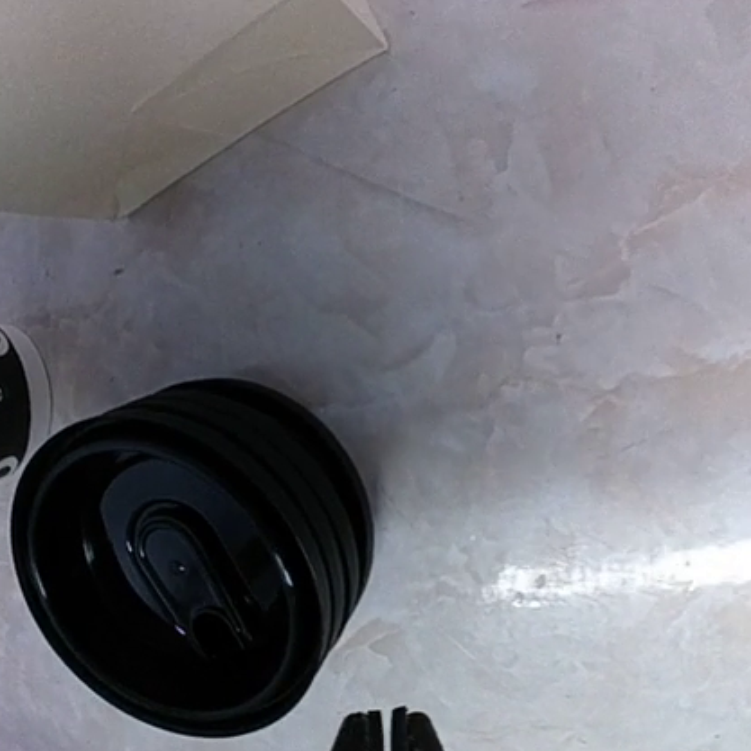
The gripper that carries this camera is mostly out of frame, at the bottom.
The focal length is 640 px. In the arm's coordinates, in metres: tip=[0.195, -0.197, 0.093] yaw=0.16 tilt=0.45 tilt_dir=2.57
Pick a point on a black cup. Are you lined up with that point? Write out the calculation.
Black cup: at (193, 521)
Spot straight below the gripper: (490, 549)
Error right in the picture ≈ -0.069 m
Error up in the picture ≈ 0.015 m
Picture right, in the arm's axes = (cos(yaw), sin(yaw)) = (cos(0.16), sin(0.16)) = (0.987, 0.159)
Picture up, in the arm's axes = (-sin(yaw), cos(yaw)) = (-0.159, 0.987)
Move = error right × picture right + error up × picture up = -0.069 × (0.987, 0.159) + 0.015 × (-0.159, 0.987) = (-0.070, 0.004) m
Goal = tip + move = (0.195, -0.197) + (-0.070, 0.004) = (0.125, -0.193) m
Length of the move = √((-0.070)² + 0.004²) = 0.070 m
Lined up (within 0.02 m)? 0.070 ≥ 0.02, so no
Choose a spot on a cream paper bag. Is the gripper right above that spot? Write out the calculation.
Cream paper bag: at (38, 101)
Spot straight below the gripper: (490, 549)
Error right in the picture ≈ -0.087 m
Error up in the picture ≈ 0.120 m
Picture right, in the arm's axes = (cos(yaw), sin(yaw)) = (cos(0.16), sin(0.16)) = (0.987, 0.159)
Picture up, in the arm's axes = (-sin(yaw), cos(yaw)) = (-0.159, 0.987)
Move = error right × picture right + error up × picture up = -0.087 × (0.987, 0.159) + 0.120 × (-0.159, 0.987) = (-0.105, 0.105) m
Goal = tip + move = (0.195, -0.197) + (-0.105, 0.105) = (0.090, -0.092) m
Length of the move = √((-0.105)² + 0.105²) = 0.148 m
Lined up (within 0.02 m)? 0.148 ≥ 0.02, so no
